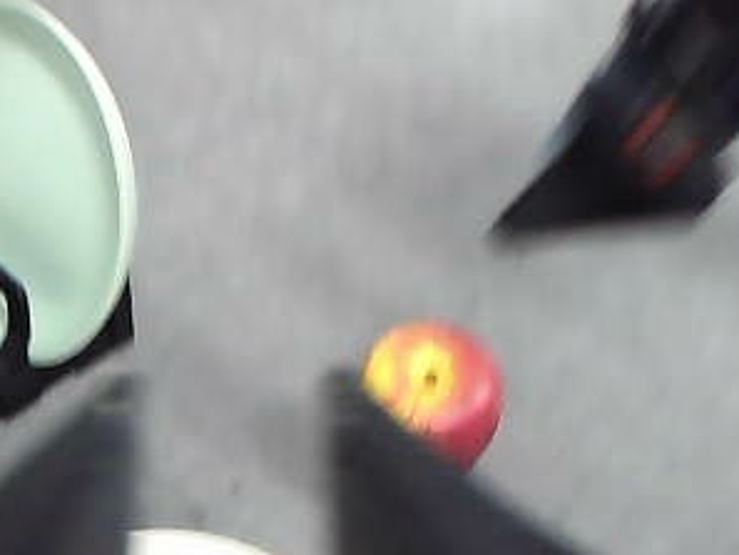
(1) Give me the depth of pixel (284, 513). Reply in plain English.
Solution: Its depth is about 591mm.
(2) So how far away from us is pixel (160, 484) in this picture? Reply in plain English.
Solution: It's about 594mm away.
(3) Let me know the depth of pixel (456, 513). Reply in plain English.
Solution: 98mm from the camera.
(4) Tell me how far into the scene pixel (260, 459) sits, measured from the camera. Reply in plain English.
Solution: Roughly 613mm.
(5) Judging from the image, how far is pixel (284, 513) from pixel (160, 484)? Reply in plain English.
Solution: roughly 67mm
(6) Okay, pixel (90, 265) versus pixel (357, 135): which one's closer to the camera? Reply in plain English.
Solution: The nearer one is pixel (90, 265).
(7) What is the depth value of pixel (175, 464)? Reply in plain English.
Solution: Pixel (175, 464) sits about 604mm away.
